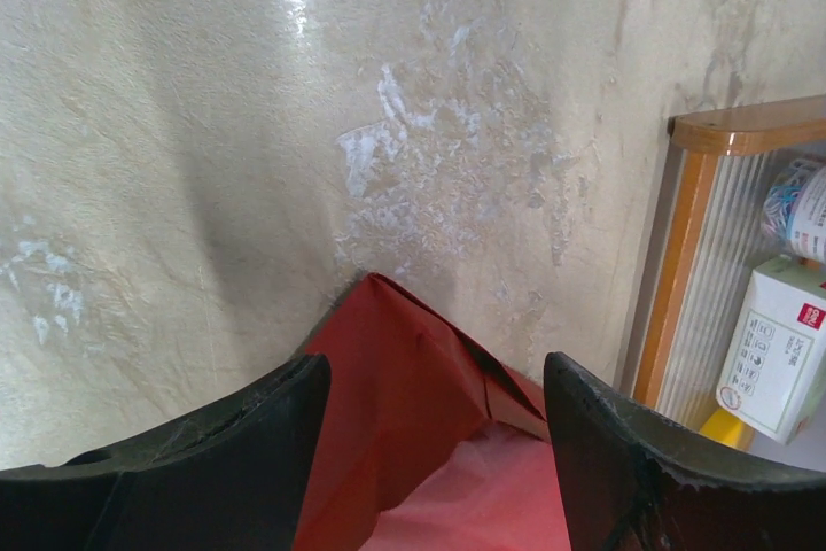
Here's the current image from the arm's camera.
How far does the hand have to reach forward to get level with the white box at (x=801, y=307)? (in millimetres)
Approximately 102 millimetres.
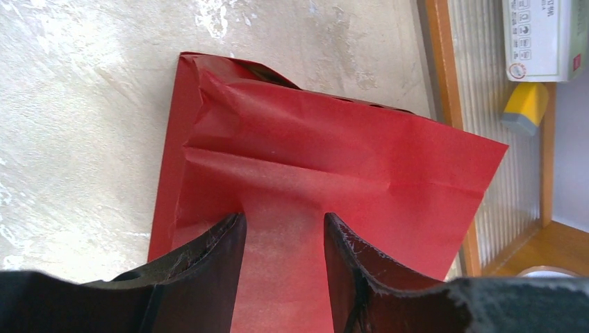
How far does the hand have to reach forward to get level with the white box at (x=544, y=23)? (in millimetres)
Approximately 188 millimetres.
